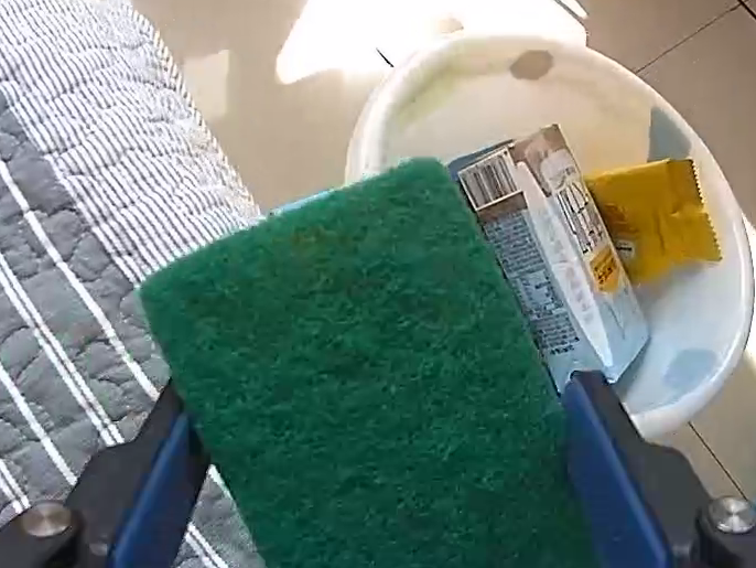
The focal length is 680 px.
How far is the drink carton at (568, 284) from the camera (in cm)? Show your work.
Physical size ≈ 11.9 cm
Edges: (500, 142), (613, 379)
Size in the image = √((613 - 500)² + (379 - 142)²) = 263 px
Depth = focal length · physical size / size in the image = 680 · 11.9 / 263 = 30.8 cm
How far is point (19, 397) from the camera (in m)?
0.207
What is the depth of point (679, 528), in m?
0.070
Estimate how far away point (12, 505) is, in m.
0.191
